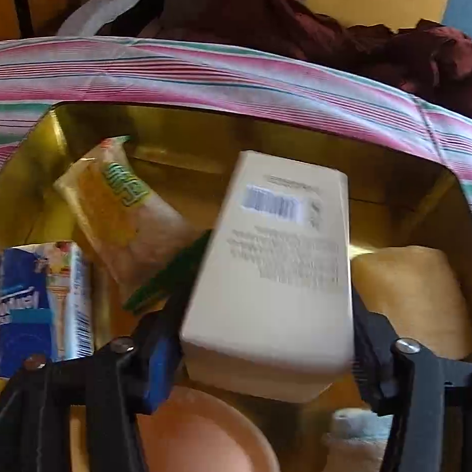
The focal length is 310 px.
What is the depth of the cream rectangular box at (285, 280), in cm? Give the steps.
Real size ≈ 4.8 cm
Edges: (201, 263), (350, 294)
Apparent size = sqrt((350 - 201)^2 + (294 - 263)^2) = 152 px
Depth = focal length * real size / apparent size = 310 * 4.8 / 152 = 9.8 cm
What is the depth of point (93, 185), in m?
0.15
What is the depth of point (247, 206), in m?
0.11
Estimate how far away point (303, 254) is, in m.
0.10
